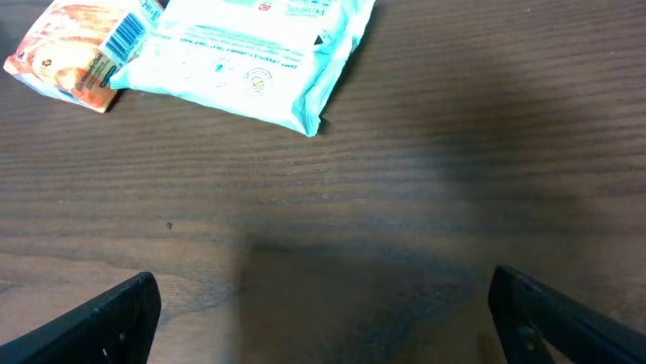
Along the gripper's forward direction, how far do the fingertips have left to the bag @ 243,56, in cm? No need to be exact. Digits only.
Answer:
8
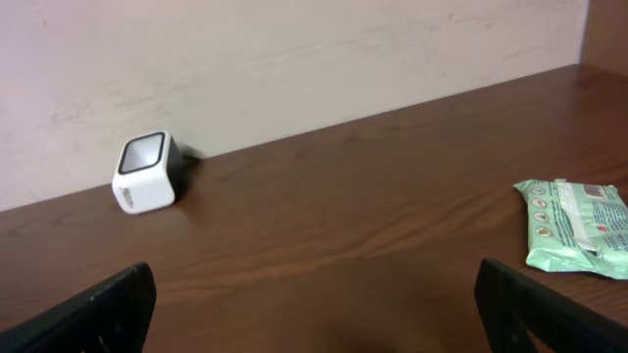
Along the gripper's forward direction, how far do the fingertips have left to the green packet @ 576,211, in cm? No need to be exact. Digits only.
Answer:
17
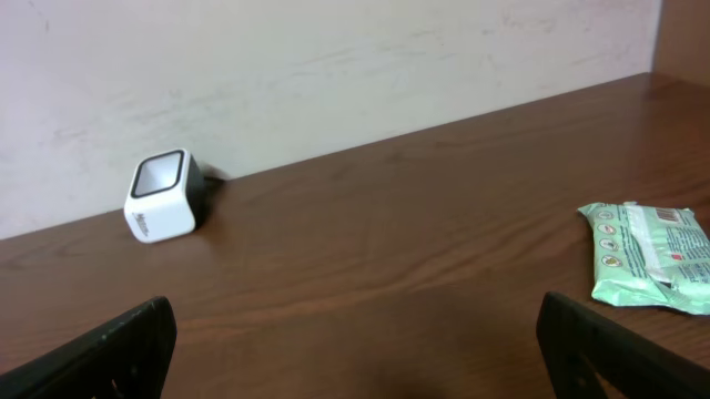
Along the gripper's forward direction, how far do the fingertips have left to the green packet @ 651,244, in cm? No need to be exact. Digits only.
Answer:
16
